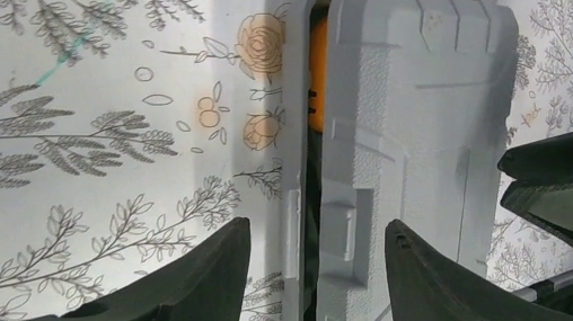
Does the end effector need a leftward or rightward shift to align with the grey hinged plastic case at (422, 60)?
Answer:
Right for the grey hinged plastic case.
Guess how far the grey hinged plastic case is from the lens.
Answer:
17.4 cm, roughly.
